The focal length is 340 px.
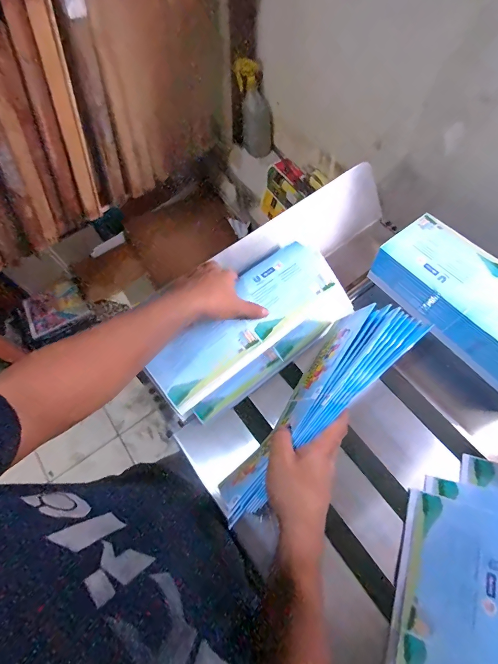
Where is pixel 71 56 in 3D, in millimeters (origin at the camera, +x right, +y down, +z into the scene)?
(-394, -613, 754)

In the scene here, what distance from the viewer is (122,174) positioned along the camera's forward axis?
1.05 metres

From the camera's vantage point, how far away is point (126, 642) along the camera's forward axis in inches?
8.01

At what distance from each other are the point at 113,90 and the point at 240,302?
2.575ft

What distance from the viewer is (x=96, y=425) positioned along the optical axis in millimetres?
1373

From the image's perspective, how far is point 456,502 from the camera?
43.3cm

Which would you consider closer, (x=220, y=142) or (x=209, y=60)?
(x=209, y=60)

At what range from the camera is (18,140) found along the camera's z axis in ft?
2.57

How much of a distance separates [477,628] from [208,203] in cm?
134.5

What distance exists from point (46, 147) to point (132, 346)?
29.21 inches

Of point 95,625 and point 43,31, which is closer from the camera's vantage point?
point 95,625

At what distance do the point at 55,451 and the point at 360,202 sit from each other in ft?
4.50

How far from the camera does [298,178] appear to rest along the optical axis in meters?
1.12

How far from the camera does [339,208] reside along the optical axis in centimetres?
62.6

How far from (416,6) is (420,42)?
5.5 centimetres

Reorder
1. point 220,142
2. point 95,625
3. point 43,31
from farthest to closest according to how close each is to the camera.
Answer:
1. point 220,142
2. point 43,31
3. point 95,625

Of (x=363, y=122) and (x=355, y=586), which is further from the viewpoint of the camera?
(x=363, y=122)

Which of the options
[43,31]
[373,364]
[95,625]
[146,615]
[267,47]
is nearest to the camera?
[95,625]

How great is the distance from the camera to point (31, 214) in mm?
900

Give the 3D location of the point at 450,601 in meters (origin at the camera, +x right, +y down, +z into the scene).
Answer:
(0.232, 0.310, 0.388)

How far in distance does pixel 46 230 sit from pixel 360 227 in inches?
34.16

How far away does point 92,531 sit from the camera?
0.815 feet

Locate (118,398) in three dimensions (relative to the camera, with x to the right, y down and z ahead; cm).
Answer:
(-53.5, 27.2, 140.0)
